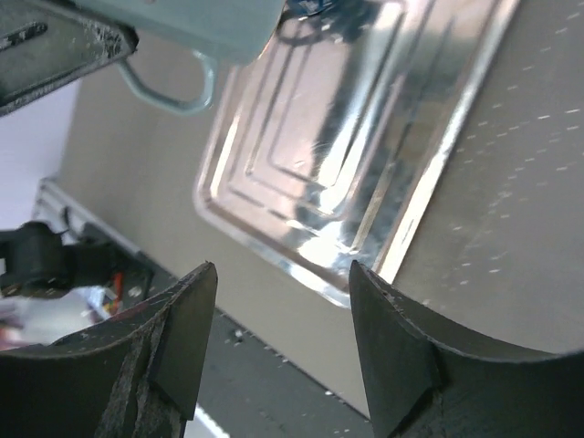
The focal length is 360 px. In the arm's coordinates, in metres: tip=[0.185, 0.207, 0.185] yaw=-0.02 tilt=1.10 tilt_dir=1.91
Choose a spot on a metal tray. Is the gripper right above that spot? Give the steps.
Metal tray: pixel (335, 131)
Spot straight below the gripper: (405, 267)
Gap right in the image ≈ -0.061 m
Gap up in the image ≈ 0.126 m
Image right, in the arm's axes = (cos(yaw), sin(yaw)) = (cos(-0.02), sin(-0.02)) = (1.000, -0.020)
Image up, in the arm's axes = (-sin(yaw), cos(yaw)) = (0.020, 1.000)
Move = gap right × image right + gap up × image up = -0.061 × (1.000, -0.020) + 0.126 × (0.020, 1.000) = (-0.058, 0.127) m
Target = tip + move = (0.185, 0.207) + (-0.058, 0.127) = (0.127, 0.334) m
Length of the move = √((-0.058)² + 0.127²) = 0.140 m
Lined up (within 0.02 m)? 0.140 ≥ 0.02, so no
